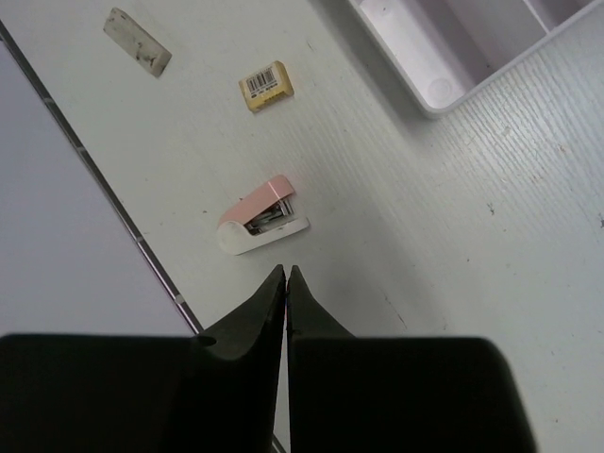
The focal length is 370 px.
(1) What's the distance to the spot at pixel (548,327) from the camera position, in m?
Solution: 0.241 m
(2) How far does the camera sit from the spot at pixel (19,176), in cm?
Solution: 35.3 cm
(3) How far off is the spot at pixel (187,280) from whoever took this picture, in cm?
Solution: 32.1 cm
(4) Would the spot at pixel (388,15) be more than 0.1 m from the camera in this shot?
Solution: yes
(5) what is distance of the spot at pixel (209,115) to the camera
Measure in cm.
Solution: 28.2 cm
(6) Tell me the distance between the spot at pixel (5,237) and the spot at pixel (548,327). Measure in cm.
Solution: 49.1 cm
